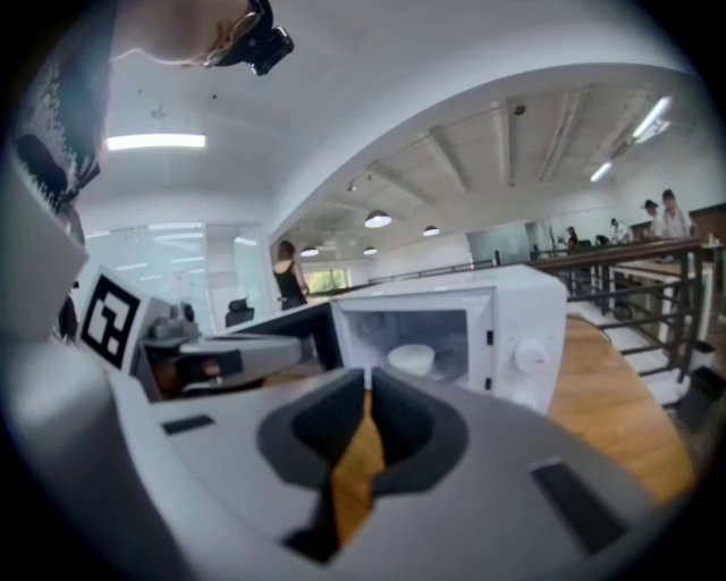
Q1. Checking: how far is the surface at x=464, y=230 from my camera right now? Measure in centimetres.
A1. 449.0 cm

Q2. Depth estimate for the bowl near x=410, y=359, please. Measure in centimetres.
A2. 33.7 cm

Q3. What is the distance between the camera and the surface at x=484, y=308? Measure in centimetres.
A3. 20.3 cm

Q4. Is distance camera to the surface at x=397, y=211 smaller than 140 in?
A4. no

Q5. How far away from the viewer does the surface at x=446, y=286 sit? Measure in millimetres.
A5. 260 mm

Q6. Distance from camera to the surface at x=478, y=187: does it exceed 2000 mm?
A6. yes

